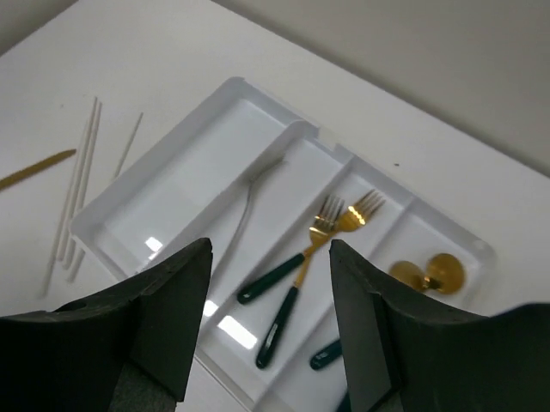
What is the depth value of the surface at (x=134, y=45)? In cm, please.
50.9 centimetres.

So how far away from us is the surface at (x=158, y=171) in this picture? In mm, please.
415 millimetres.

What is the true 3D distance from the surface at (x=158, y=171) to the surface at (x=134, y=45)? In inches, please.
9.2 inches.

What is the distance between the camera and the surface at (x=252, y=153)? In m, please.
0.424 metres.

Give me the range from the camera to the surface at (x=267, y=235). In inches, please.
14.9 inches.

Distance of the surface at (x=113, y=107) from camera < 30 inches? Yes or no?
Yes.

